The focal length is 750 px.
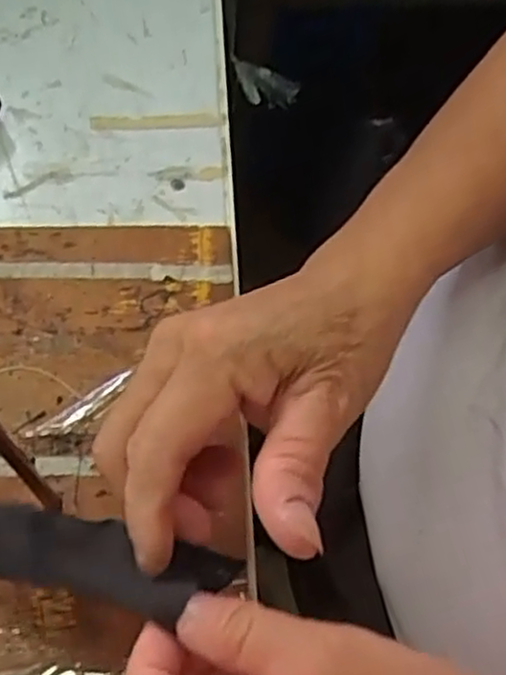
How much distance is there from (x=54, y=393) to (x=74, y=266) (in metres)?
0.073

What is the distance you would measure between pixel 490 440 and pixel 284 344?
13.3 centimetres

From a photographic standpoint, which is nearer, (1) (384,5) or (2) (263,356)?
(2) (263,356)

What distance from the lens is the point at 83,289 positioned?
387 mm

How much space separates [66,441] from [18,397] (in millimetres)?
34

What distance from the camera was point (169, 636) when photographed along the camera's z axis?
0.691 feet

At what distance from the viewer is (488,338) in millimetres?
349

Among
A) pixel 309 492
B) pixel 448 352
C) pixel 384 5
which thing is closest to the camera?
pixel 309 492

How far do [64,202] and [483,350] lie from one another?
23.5 centimetres

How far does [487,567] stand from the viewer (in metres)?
0.308

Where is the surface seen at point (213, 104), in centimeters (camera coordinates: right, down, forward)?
(-2.5, -13.8, 46.0)

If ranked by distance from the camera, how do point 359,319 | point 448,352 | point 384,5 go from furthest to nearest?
point 384,5 > point 448,352 > point 359,319

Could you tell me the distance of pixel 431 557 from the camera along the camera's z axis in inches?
12.61

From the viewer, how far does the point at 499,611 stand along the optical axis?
0.305m

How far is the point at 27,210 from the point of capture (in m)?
0.416

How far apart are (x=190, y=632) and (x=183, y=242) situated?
240 mm

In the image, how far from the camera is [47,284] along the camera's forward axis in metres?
0.385

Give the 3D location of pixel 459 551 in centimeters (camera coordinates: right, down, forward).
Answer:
(8.3, 8.8, 31.4)

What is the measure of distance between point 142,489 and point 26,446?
0.489 ft

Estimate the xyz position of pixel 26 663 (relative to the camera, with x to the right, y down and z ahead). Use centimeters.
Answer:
(-9.8, 14.1, 30.7)

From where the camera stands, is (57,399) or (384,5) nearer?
(57,399)

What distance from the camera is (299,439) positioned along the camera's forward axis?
0.727ft
